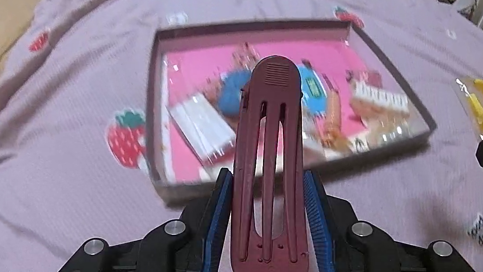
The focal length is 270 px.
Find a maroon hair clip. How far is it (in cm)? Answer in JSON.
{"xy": [271, 266], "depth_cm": 9.5}
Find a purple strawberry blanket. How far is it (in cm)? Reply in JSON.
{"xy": [44, 178], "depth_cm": 20.7}
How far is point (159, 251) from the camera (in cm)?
6.6
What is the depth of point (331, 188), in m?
0.248
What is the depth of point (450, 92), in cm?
36.9
